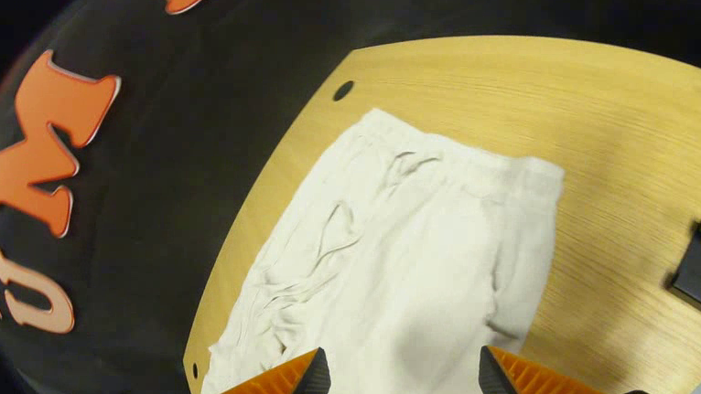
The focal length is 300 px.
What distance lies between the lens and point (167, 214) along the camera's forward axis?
584mm

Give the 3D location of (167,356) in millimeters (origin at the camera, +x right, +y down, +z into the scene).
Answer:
(-624, 543, 673)

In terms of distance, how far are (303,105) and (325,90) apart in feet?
0.230

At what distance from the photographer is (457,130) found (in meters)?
0.283

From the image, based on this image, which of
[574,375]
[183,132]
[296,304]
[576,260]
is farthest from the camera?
[183,132]

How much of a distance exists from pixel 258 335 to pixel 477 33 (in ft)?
2.766

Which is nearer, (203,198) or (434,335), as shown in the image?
(434,335)

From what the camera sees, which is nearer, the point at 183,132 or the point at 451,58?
the point at 451,58

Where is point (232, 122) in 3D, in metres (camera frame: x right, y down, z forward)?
(-0.263, -0.191, 0.595)

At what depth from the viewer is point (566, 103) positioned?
201 millimetres

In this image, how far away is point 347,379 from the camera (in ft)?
0.697

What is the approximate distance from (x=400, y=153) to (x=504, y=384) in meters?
0.263

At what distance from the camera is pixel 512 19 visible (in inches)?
20.85

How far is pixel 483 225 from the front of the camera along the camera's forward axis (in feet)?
0.648

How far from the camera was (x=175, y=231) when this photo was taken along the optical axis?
60.5 cm

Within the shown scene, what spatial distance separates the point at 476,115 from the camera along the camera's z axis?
10.81 inches

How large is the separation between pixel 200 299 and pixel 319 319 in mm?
592

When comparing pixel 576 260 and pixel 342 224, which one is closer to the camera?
pixel 576 260

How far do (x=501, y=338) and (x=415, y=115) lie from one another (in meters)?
0.295

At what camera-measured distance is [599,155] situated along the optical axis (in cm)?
16.2

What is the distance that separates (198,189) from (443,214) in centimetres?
57.0

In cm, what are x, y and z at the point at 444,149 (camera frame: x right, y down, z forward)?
(8.7, -5.3, 26.5)

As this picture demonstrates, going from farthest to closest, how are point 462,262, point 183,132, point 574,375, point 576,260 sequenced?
point 183,132 → point 462,262 → point 576,260 → point 574,375
